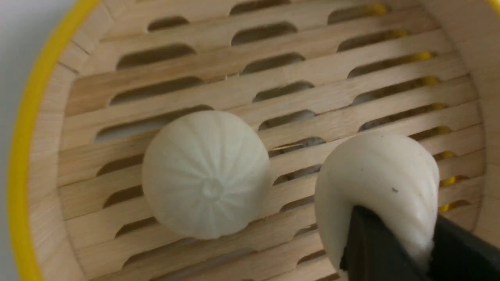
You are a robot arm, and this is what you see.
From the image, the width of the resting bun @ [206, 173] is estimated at 2.0 inches.
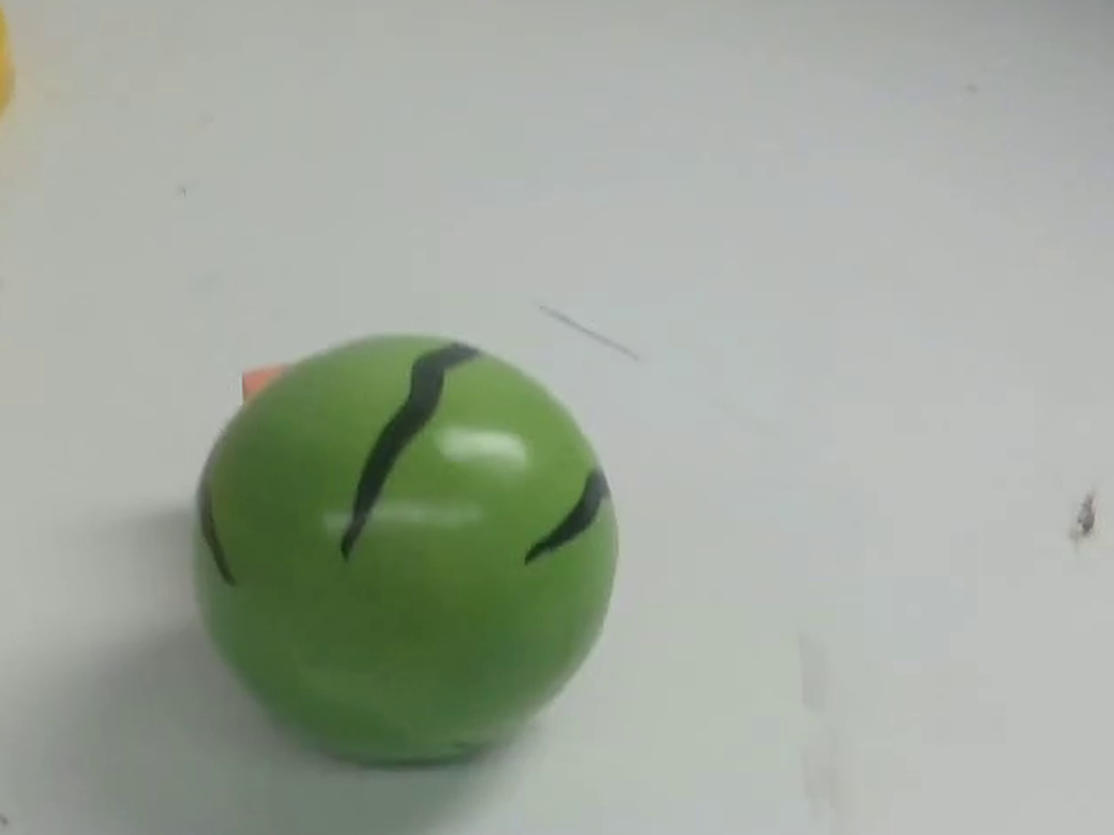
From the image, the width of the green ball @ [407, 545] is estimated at 2.8 inches.
